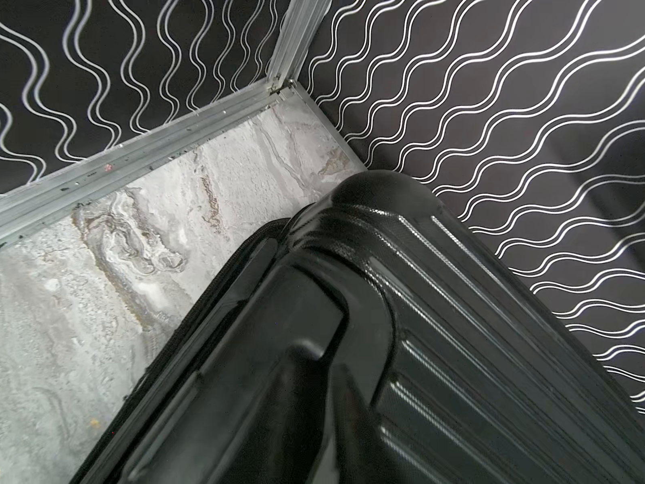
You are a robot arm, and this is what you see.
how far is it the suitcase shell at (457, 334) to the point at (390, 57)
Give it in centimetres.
37.0 centimeters

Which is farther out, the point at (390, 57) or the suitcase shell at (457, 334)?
the point at (390, 57)

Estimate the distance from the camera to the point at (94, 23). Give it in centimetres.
21.1 centimeters

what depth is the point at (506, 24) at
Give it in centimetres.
28.9 centimeters

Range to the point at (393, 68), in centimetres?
38.5 centimeters

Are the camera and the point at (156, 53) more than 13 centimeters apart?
yes

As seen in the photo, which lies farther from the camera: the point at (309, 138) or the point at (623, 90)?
the point at (309, 138)

